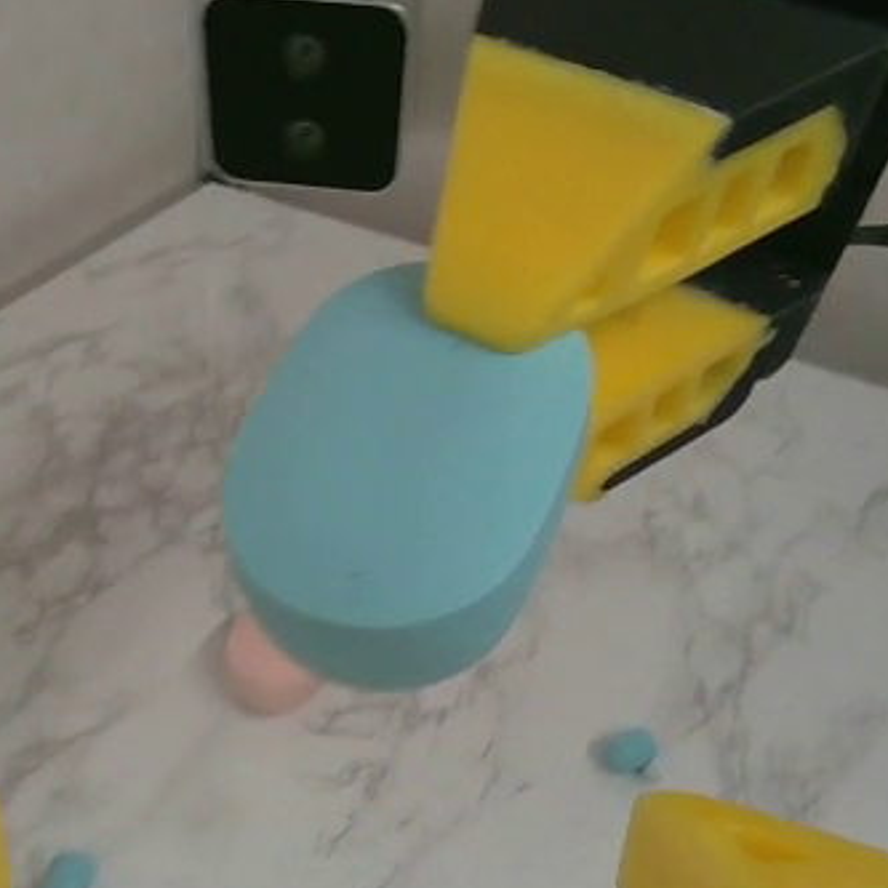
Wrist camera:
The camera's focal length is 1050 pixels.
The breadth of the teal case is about 41 millimetres.
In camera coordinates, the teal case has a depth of 127 millimetres.
